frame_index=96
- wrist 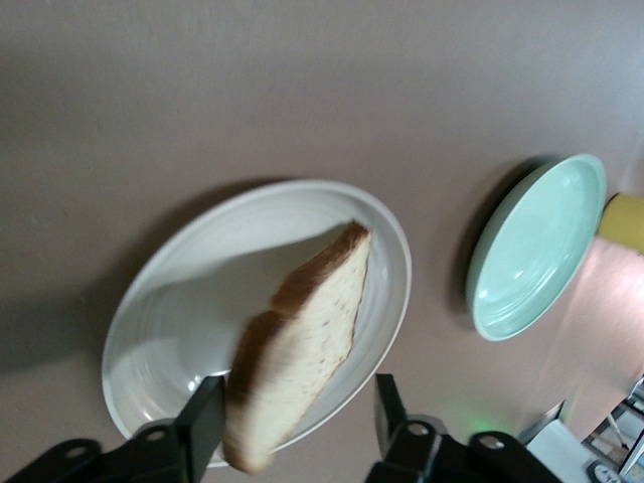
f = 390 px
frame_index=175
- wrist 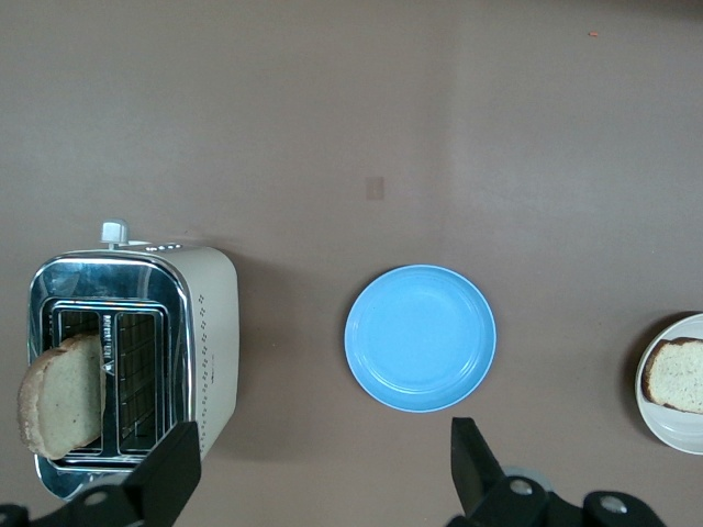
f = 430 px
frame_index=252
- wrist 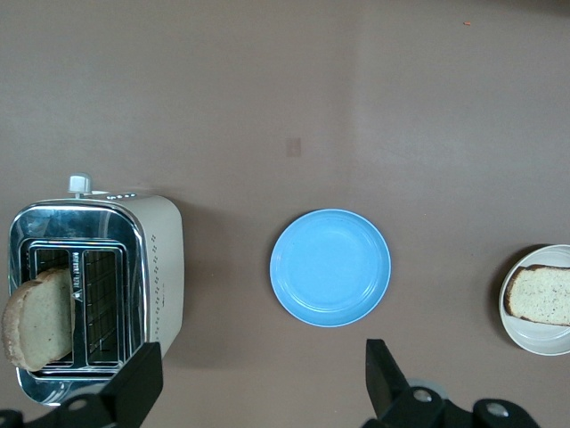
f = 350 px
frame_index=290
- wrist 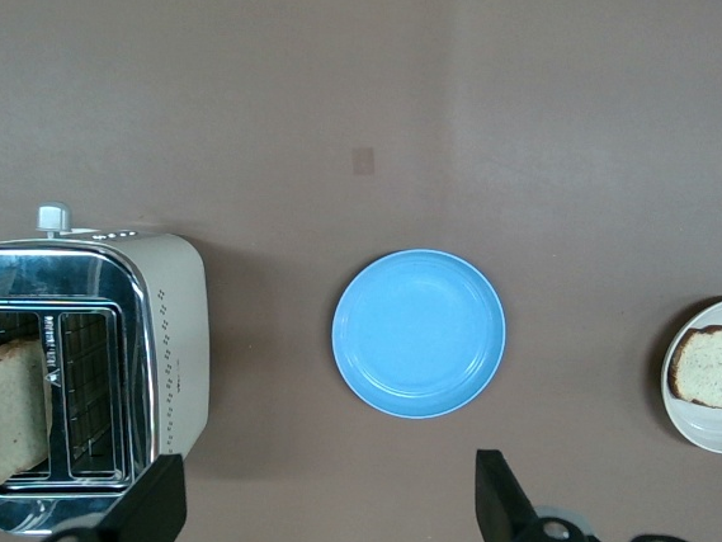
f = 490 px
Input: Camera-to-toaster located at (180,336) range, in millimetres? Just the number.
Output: 461
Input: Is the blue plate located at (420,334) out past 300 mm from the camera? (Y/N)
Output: Y.
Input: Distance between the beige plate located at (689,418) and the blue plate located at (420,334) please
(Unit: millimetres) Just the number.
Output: 350
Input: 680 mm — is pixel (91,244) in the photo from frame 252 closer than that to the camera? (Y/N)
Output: Y.
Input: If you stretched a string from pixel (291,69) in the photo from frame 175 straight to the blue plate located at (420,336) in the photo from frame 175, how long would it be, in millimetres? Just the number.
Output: 387
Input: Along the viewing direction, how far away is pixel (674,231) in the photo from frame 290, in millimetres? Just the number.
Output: 579
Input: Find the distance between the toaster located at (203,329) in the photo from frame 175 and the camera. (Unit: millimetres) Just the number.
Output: 428
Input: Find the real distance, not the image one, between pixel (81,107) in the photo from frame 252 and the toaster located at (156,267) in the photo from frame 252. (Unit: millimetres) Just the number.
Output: 308
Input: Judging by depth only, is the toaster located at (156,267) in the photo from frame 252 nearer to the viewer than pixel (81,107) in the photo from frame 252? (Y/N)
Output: Y.
